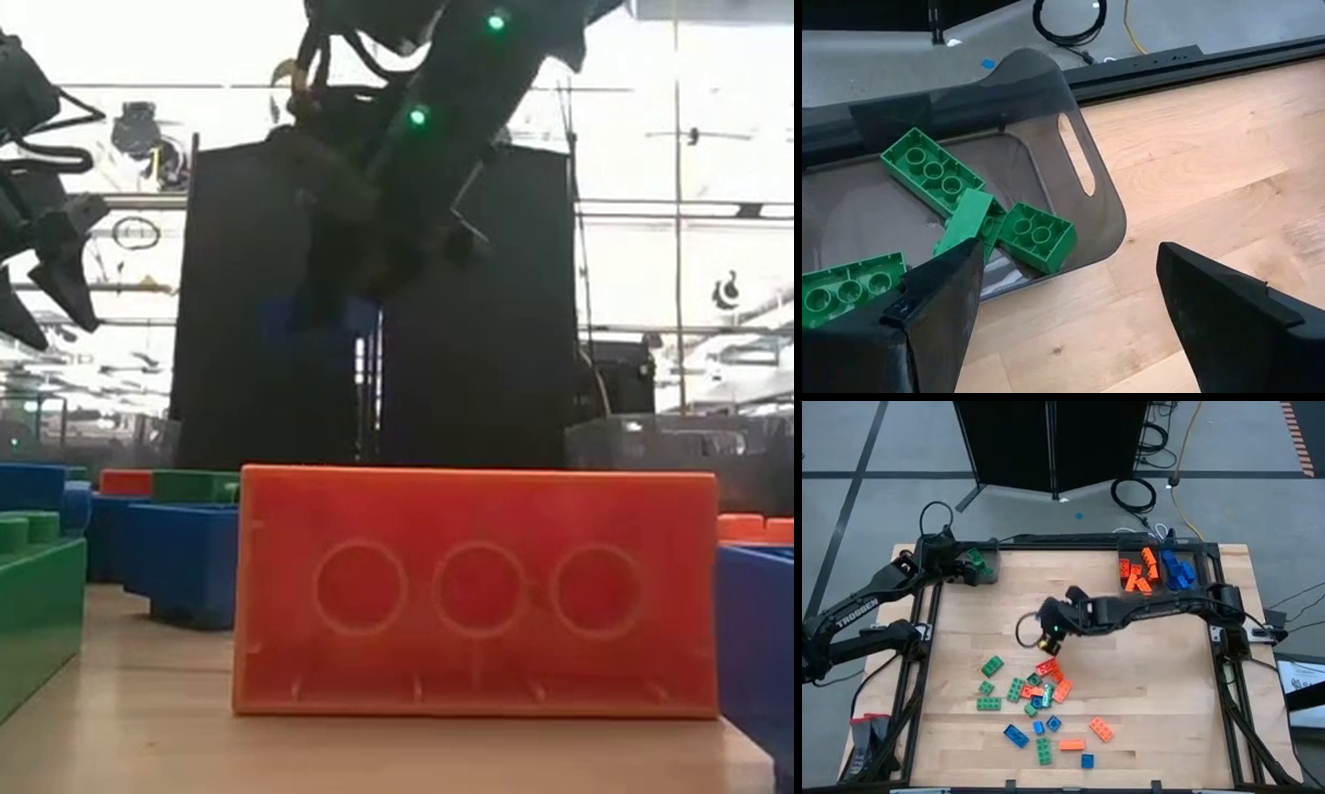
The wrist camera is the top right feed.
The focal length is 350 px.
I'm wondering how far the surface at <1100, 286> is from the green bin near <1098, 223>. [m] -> Around 0.066m.
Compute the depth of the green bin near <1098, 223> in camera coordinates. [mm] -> 214mm.
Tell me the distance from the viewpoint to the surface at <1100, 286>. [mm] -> 257mm from the camera.
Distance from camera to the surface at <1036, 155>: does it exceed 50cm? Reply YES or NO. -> NO.
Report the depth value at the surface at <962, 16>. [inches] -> Around 52.3in.
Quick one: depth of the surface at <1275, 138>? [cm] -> Around 36.3cm.
